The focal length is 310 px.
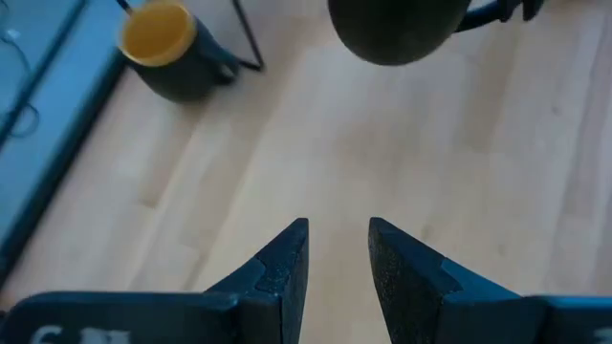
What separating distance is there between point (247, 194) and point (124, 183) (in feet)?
0.561

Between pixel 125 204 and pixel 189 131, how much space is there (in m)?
0.129

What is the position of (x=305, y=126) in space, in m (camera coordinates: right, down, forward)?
(-0.004, -0.065, 0.416)

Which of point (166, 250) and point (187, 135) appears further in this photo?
point (187, 135)

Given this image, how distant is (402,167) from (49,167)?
47.5 cm

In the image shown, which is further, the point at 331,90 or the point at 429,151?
the point at 331,90

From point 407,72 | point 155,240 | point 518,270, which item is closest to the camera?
point 518,270

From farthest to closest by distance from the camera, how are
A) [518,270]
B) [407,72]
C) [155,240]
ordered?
[407,72] → [155,240] → [518,270]

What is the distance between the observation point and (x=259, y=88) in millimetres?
437

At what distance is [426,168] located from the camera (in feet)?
1.275

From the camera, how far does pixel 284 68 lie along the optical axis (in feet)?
1.449

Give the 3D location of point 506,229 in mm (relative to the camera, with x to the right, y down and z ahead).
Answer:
(234, 65, 363)

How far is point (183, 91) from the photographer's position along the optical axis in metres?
0.383

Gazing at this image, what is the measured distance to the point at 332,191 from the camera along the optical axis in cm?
39.1

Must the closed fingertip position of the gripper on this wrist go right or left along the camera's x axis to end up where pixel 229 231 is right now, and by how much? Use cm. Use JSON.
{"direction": "left", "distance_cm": 11.0}

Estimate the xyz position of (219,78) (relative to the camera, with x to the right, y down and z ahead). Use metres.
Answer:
(-0.118, -0.128, 0.409)

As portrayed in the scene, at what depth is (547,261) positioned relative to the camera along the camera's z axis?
1.151ft

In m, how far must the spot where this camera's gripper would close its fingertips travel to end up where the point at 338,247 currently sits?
0.274

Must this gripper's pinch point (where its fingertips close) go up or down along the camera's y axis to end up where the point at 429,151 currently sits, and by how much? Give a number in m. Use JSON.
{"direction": "up", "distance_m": 0.049}

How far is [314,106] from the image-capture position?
1.386 ft

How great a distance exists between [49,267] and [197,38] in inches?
13.65

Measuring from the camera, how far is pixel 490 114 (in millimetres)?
400

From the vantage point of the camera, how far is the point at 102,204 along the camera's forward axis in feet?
1.348

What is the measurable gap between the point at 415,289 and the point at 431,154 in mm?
354

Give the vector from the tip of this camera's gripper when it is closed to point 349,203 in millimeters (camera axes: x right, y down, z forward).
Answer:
(41, 16, 276)

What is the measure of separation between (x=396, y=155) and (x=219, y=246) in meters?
0.251

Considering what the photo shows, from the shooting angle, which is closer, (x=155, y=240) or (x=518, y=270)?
(x=518, y=270)
